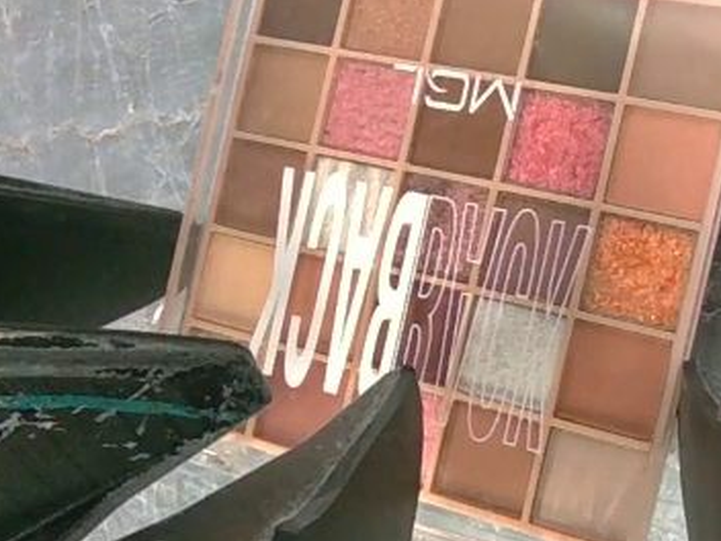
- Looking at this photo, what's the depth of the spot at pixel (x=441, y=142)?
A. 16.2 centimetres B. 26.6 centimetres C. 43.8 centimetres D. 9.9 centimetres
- A.
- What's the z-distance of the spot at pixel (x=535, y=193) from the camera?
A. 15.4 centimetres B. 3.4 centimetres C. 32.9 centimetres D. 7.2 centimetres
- A.
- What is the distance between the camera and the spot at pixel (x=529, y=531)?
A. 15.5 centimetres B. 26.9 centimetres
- A.
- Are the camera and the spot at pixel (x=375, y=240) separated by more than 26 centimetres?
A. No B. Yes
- A.
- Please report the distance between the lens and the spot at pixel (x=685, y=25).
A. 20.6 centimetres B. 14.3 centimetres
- B.
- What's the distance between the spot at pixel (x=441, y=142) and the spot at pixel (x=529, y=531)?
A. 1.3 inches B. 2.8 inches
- B.
